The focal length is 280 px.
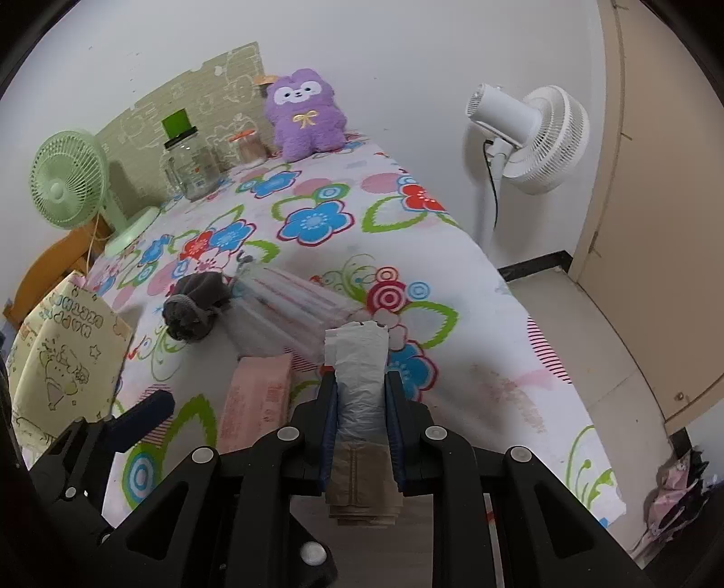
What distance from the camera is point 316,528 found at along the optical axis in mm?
103

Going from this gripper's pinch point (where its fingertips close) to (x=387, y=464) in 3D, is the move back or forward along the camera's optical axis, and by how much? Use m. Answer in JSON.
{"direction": "back", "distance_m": 0.031}

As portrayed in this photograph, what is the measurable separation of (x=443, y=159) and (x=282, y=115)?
0.437 m

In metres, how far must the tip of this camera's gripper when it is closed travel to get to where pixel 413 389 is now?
0.032

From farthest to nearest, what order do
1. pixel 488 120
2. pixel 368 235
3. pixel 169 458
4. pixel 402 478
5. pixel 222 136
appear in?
pixel 222 136 → pixel 488 120 → pixel 368 235 → pixel 169 458 → pixel 402 478

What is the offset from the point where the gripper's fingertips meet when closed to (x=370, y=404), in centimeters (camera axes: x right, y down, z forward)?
(0.3, 0.2, -2.1)

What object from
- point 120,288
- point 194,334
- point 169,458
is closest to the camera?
point 169,458

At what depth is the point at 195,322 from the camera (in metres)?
0.184

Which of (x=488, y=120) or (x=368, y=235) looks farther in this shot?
(x=488, y=120)

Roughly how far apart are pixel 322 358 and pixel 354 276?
7.3 centimetres

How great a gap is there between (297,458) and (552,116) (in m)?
0.660

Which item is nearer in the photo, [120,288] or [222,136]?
[120,288]

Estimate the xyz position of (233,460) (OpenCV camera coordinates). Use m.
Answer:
(-0.038, 0.045, 0.069)

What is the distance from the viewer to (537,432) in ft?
0.364

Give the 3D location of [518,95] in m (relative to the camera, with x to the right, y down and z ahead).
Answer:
(0.438, -0.594, 0.501)

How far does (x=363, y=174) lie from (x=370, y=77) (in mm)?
360

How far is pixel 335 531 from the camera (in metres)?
0.101

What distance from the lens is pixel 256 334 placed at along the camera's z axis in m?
0.188

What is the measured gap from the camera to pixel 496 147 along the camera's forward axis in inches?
18.95

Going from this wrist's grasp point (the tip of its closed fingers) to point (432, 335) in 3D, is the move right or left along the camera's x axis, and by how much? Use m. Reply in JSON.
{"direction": "right", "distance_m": 0.042}

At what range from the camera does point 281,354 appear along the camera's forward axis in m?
0.174

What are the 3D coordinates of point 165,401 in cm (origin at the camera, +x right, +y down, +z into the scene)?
(-12.1, 5.7, 13.7)

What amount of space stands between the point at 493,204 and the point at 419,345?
0.627m

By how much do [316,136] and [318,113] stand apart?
0.156 ft

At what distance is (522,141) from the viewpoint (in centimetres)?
44.4

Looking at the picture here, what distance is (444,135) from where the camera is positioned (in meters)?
0.592
